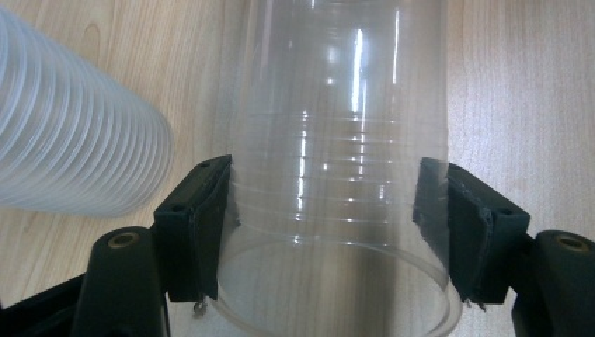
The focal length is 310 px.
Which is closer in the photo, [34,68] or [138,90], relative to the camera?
[34,68]

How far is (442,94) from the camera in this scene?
14.7cm

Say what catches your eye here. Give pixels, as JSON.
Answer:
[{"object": "single clear plastic cup", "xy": [337, 183]}]

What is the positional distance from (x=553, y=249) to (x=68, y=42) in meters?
0.278

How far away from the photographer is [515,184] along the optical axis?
0.134 metres

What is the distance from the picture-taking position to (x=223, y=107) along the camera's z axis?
0.172 metres

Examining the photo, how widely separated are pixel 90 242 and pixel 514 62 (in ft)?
0.791

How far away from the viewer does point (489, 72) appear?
0.148 metres

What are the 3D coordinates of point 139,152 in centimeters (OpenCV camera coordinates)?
(-7.6, -0.8, 14.6)

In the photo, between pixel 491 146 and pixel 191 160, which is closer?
pixel 491 146

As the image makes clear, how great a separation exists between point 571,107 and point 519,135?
0.085ft

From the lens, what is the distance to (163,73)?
0.610 ft

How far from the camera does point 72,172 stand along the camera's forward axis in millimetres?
118

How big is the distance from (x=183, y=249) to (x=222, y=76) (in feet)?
0.419

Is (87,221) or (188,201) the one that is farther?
(87,221)

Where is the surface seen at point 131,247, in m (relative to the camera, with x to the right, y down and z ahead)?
(-0.036, 0.017, 0.066)

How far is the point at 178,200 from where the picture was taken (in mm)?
76

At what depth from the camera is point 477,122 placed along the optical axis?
143 mm
